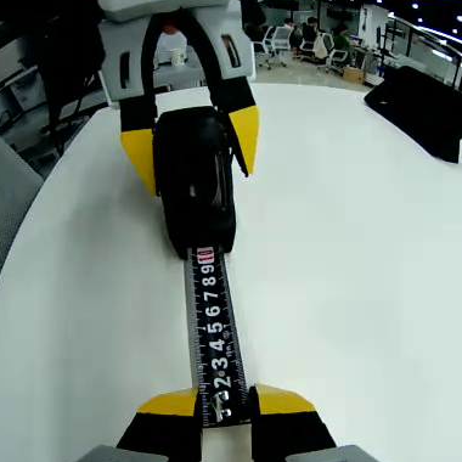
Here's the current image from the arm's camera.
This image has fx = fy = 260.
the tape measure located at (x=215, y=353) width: 2.5 cm
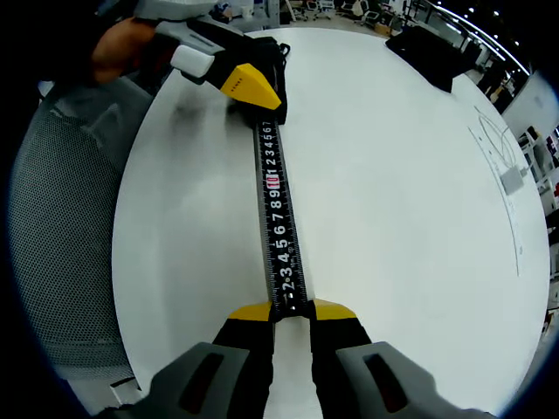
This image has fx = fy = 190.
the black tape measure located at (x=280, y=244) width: 2.2 cm
